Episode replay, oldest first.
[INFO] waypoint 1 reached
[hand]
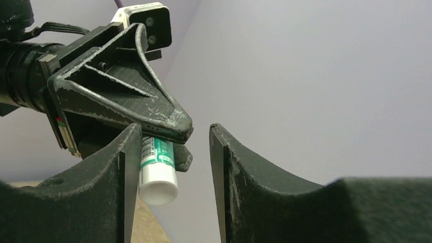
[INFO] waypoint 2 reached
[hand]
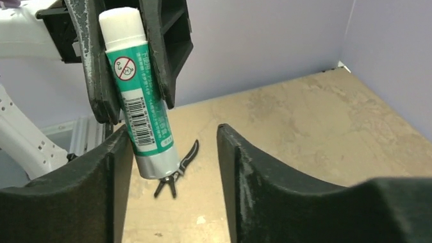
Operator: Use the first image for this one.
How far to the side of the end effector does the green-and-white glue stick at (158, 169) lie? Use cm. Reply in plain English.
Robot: Should be 0.8 centimetres to the left.
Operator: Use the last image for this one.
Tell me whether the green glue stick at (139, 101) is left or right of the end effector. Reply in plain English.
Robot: Confirmed: left.
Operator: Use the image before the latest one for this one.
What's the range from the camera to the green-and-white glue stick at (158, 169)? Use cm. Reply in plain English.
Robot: Roughly 13.5 centimetres.
